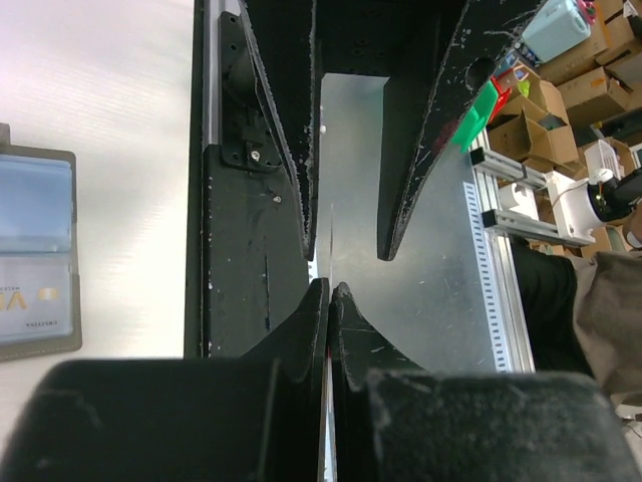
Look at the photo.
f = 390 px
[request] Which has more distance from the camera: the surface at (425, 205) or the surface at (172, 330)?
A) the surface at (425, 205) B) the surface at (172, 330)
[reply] A
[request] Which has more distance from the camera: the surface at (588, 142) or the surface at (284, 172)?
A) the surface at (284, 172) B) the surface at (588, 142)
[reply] B
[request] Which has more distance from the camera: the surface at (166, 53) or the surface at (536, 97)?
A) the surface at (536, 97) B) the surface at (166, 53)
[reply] A
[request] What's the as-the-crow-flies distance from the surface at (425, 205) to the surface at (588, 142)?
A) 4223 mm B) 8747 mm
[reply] A
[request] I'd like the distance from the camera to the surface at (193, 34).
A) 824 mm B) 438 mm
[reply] B
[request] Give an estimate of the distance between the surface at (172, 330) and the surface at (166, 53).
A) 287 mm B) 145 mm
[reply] A
